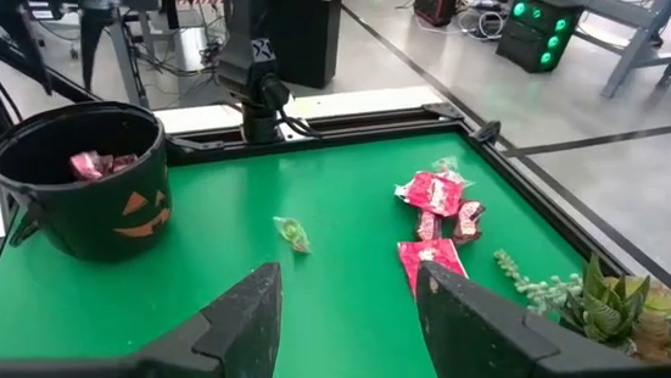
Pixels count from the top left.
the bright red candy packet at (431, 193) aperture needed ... 7.5 centimetres
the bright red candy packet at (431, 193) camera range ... 54.3 centimetres
